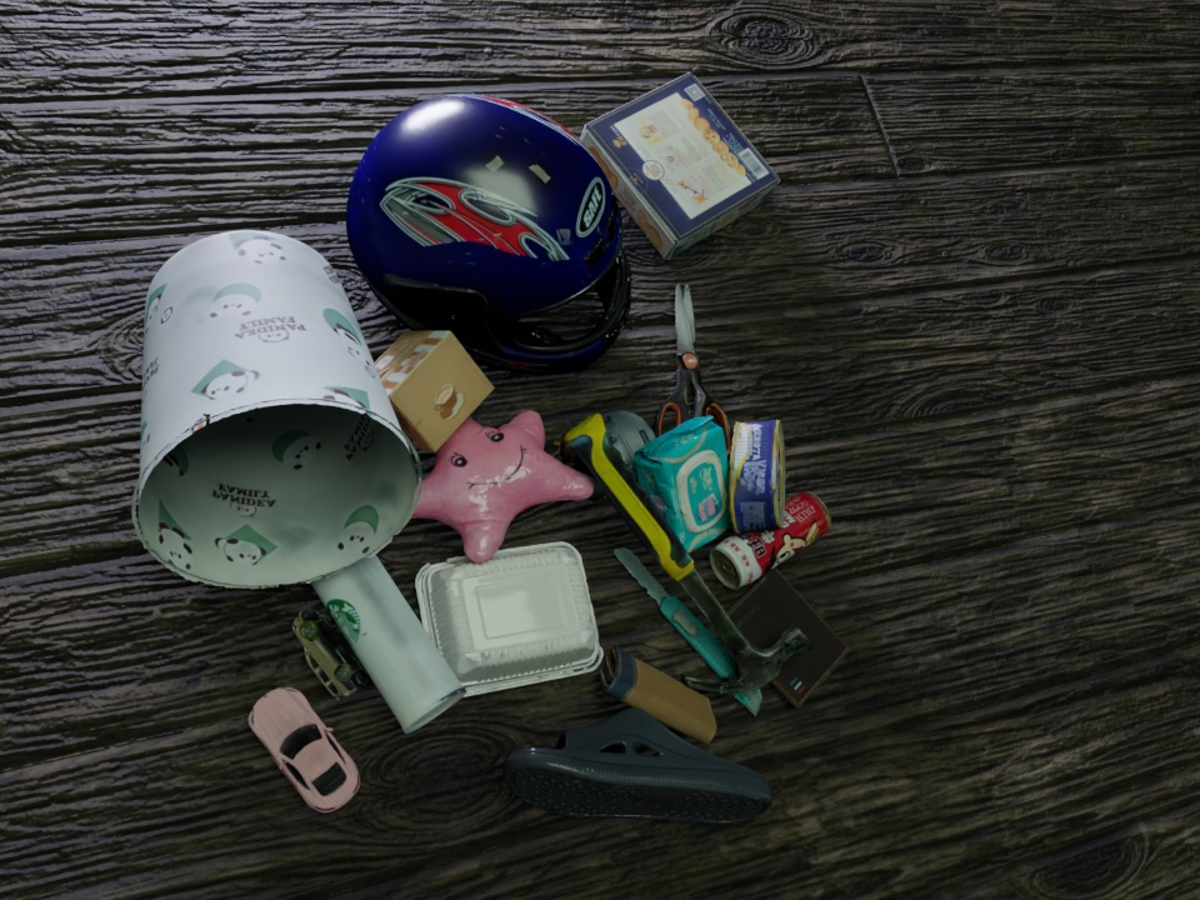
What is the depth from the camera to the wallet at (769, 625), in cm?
121.3
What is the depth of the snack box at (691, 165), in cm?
137.7
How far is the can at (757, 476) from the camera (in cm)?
121.8
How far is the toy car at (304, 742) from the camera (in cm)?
102.5
